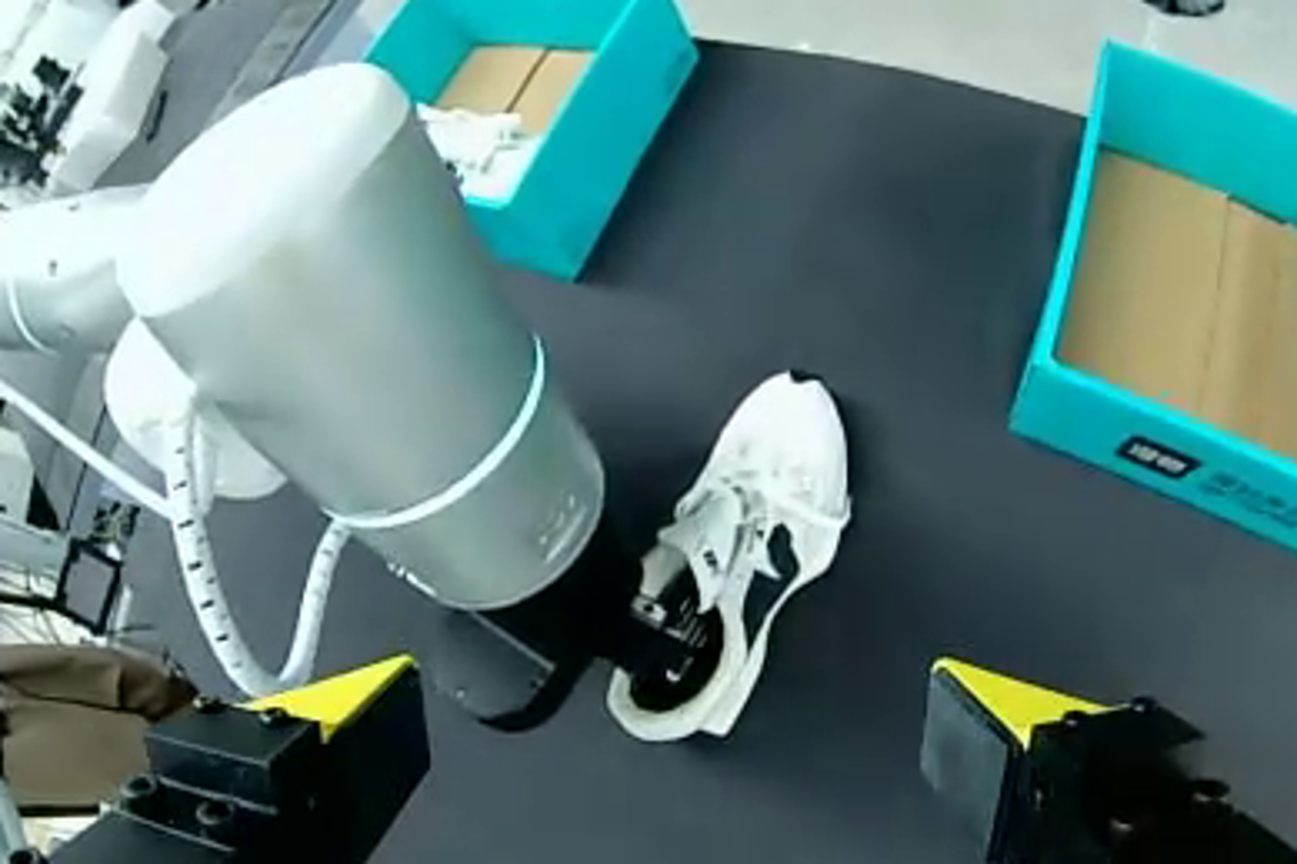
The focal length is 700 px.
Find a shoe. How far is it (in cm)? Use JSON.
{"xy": [748, 538], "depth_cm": 47.0}
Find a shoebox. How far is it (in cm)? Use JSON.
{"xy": [571, 48], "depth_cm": 77.7}
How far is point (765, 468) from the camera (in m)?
0.50
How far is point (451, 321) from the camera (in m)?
0.18
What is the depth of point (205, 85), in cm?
122.3
